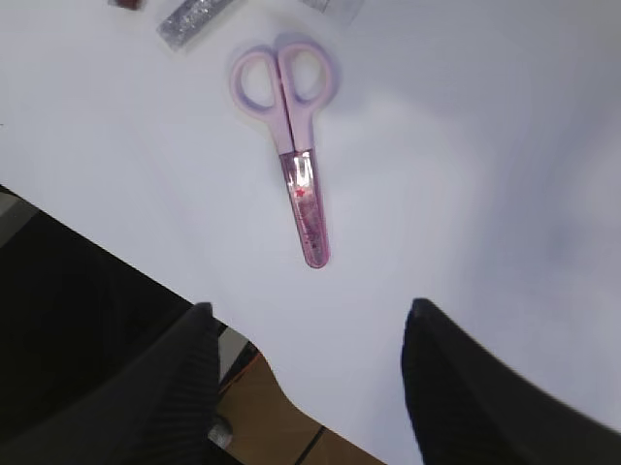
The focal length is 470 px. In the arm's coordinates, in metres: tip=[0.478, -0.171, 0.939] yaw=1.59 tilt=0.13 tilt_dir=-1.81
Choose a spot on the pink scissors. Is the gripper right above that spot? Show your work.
Pink scissors: pixel (291, 145)
Spot straight below the gripper: (336, 158)
Offset right in the image ≈ -0.024 m
Offset up in the image ≈ 0.005 m
Image right, in the arm's axes = (cos(yaw), sin(yaw)) = (cos(1.59), sin(1.59)) = (-0.019, 1.000)
Image up, in the arm's axes = (-sin(yaw), cos(yaw)) = (-1.000, -0.019)
Move = offset right * image right + offset up * image up = -0.024 * (-0.019, 1.000) + 0.005 * (-1.000, -0.019) = (-0.005, -0.024) m
Goal = tip + move = (0.478, -0.171) + (-0.005, -0.024) = (0.473, -0.195) m
Length of the move = sqrt((-0.005)^2 + (-0.024)^2) = 0.025 m
Lined up (within 0.02 m)? 0.025 >= 0.02, so no
